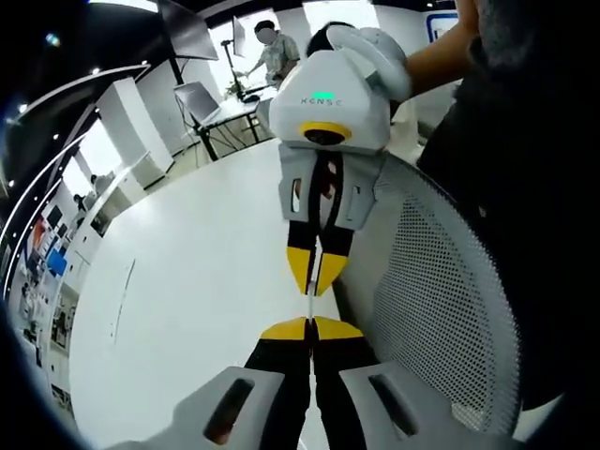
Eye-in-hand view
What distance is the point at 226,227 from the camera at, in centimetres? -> 43.2 centimetres.
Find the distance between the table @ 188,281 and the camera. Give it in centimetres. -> 34.8 centimetres.
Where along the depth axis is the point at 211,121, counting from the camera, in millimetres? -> 736 millimetres.
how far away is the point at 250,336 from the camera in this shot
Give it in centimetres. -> 25.4 centimetres.
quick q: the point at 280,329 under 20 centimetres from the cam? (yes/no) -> Yes.
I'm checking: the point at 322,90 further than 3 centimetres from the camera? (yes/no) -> Yes.
